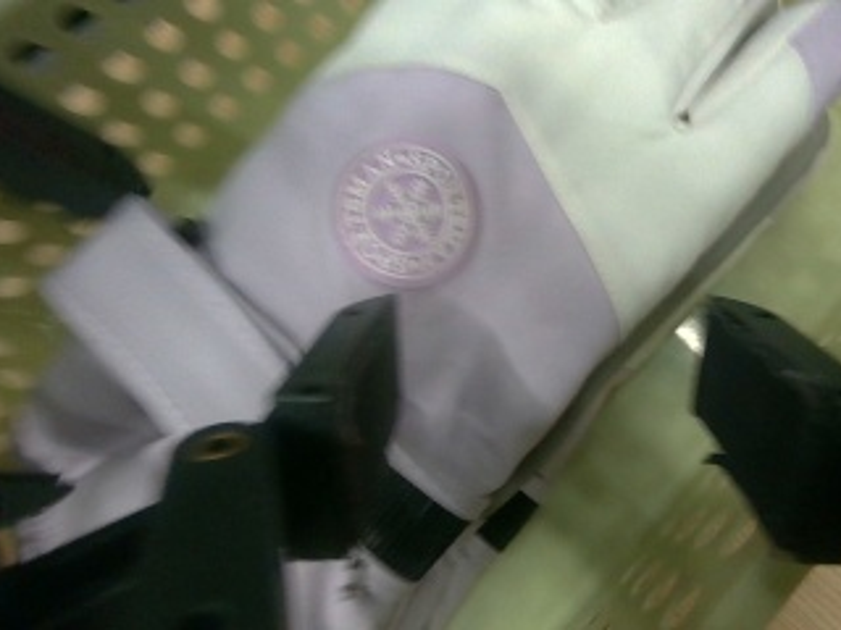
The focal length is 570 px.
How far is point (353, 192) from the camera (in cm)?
10.1
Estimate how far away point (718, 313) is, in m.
0.094
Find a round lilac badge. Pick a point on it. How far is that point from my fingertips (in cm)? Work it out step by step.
Where the fingertips would meet: at (538, 347), depth ≈ 11.2 cm
Round lilac badge: at (408, 213), depth ≈ 10.1 cm
Forward = object depth - fingertip depth = 10.1 - 11.2 = -1.1 cm
Right of the fingertips ≈ -2.4 cm
Down from the fingertips ≈ -2.4 cm
Total distance = sqrt(forward^2 + right^2 + down^2) = sqrt((-1.1)^2 + (-2.4)^2 + (-2.4)^2) = 3.6 cm
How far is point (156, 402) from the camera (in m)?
0.094
